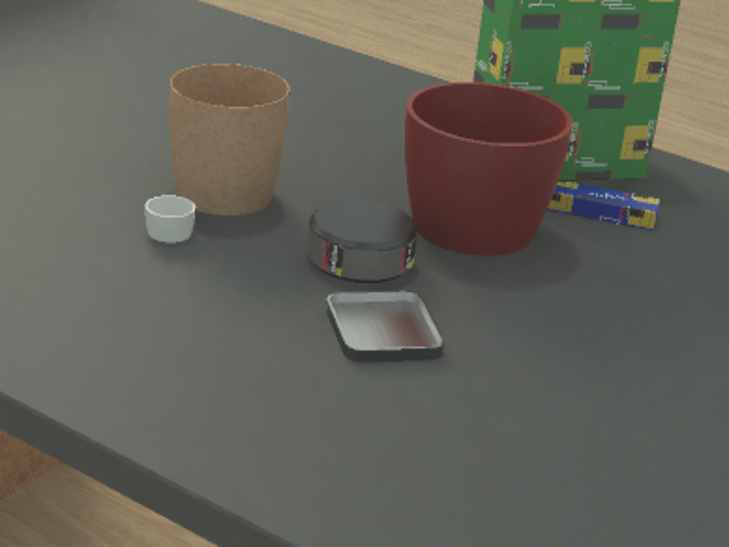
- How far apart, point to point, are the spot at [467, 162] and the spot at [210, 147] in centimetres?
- 20.7 centimeters
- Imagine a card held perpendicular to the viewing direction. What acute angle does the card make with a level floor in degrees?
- 62 degrees
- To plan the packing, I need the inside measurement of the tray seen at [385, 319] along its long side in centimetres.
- 8.0 centimeters
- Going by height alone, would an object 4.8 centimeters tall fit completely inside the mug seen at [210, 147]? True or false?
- True
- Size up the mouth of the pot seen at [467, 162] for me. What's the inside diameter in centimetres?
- 12.5 centimeters
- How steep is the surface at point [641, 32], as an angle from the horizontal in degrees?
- 90 degrees
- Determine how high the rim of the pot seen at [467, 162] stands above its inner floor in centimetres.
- 10.1 centimeters
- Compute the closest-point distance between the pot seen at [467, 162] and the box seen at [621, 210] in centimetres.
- 2.8 centimeters
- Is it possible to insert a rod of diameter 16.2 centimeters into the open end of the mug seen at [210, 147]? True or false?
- False
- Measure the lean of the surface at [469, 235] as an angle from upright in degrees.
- 15 degrees
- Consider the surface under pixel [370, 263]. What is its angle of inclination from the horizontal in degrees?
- 90 degrees
